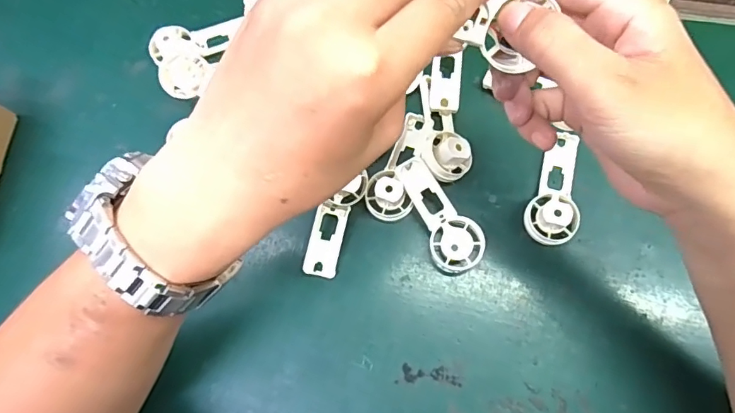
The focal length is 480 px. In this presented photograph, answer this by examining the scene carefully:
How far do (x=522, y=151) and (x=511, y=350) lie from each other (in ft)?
0.513

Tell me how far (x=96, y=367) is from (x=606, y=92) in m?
0.269

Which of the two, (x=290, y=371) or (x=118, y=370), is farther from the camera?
(x=290, y=371)

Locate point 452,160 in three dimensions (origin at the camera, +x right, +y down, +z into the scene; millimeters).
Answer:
(66, -36, 368)

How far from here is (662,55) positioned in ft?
0.615

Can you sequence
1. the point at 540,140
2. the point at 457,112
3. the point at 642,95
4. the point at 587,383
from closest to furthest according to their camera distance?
1. the point at 642,95
2. the point at 540,140
3. the point at 587,383
4. the point at 457,112

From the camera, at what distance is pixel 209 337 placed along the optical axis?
38.4 centimetres

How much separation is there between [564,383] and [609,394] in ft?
0.103

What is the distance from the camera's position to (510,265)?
37.3 centimetres

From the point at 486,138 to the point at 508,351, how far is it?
16.8 centimetres

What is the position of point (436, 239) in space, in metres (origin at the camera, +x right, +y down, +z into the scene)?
(0.053, 0.025, 0.365)

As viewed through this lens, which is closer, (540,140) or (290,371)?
(540,140)

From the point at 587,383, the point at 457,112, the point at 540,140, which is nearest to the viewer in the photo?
the point at 540,140

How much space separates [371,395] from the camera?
36.0 centimetres

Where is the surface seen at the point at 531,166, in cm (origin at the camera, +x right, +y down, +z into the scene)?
(13.6, -3.3, 38.7)

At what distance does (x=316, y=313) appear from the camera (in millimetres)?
378

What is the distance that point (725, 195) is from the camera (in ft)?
0.615

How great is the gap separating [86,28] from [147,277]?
354 millimetres

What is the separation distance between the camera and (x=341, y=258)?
0.382 metres

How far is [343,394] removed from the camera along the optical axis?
0.362 m

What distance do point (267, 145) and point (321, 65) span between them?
39 mm

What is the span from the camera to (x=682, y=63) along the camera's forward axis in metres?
0.186

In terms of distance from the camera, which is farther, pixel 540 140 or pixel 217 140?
pixel 540 140
